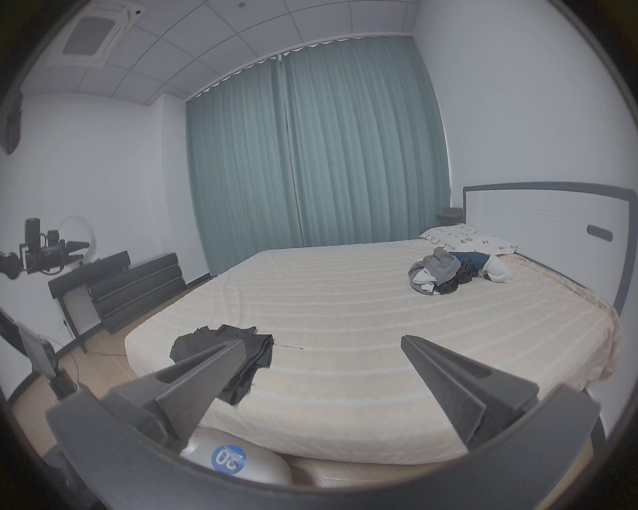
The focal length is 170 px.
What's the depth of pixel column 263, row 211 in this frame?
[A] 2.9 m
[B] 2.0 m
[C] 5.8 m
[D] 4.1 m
[B]
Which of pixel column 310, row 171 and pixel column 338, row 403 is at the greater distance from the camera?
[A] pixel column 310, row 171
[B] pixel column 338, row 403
[A]
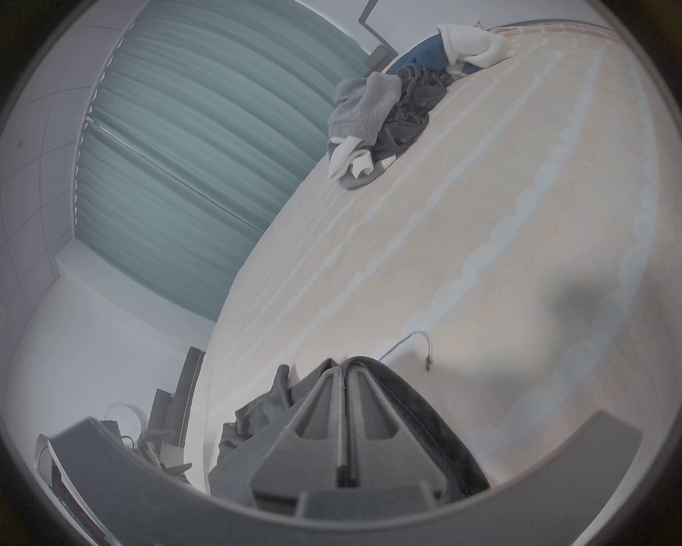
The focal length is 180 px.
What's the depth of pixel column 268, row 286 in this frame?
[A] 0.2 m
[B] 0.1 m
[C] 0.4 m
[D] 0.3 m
[C]
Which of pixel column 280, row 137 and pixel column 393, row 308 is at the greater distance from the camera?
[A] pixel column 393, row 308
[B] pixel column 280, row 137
[B]
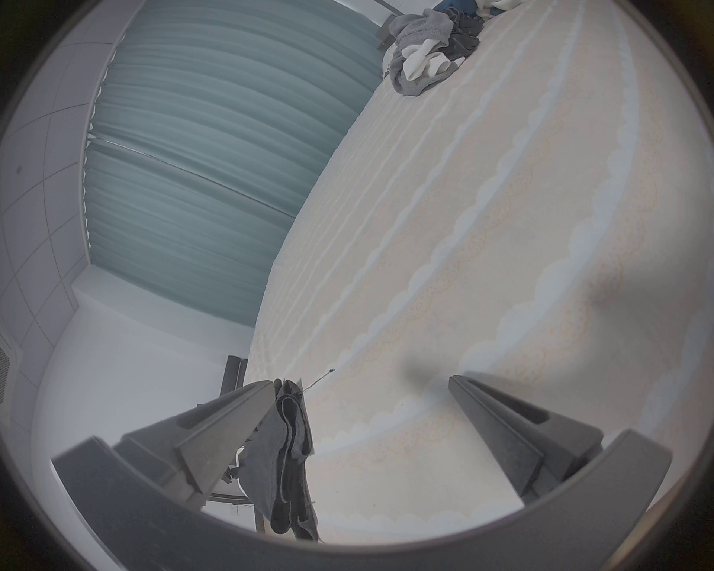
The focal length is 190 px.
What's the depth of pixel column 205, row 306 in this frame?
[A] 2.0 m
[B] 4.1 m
[A]
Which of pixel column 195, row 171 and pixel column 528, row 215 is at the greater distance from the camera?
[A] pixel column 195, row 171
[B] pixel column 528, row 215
[A]
